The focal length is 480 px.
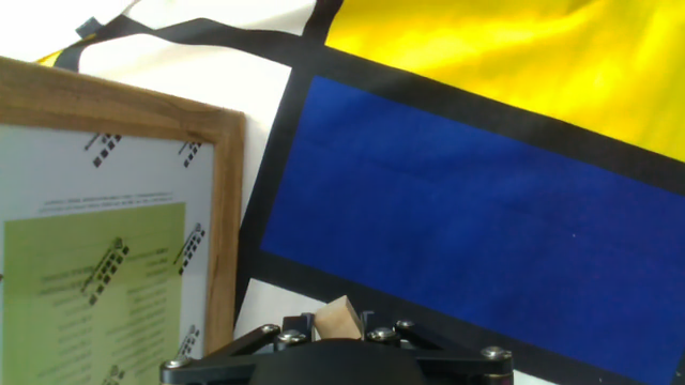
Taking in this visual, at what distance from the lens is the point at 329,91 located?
0.410m

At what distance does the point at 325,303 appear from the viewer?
0.422 m

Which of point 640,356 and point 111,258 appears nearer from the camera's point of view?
point 111,258

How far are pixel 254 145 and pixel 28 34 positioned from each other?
20.8cm

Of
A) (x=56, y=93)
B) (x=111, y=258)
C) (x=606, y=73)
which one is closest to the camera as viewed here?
(x=56, y=93)

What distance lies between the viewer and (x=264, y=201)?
0.419m

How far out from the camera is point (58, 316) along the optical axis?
0.260 metres

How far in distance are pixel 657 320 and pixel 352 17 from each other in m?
0.358

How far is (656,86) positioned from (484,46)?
0.143 metres

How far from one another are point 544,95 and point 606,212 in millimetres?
110

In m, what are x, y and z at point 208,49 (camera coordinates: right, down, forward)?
(-0.116, -0.117, 0.409)

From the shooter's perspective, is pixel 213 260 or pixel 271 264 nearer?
pixel 213 260

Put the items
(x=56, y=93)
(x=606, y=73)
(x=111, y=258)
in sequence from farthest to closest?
(x=606, y=73)
(x=111, y=258)
(x=56, y=93)

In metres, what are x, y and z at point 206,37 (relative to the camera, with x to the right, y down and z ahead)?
(-0.117, -0.125, 0.405)

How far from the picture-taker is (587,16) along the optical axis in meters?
0.393

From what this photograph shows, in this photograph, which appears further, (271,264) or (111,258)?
(271,264)

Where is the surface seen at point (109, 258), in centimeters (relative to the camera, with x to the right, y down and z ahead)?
(-14.3, 4.2, 29.4)

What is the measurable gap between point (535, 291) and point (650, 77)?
0.198 metres

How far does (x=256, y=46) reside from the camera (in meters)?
0.409

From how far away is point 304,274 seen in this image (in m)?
0.421

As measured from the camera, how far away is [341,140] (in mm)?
413

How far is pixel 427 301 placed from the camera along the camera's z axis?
1.365 feet

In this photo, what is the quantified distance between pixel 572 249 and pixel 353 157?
19.8 cm
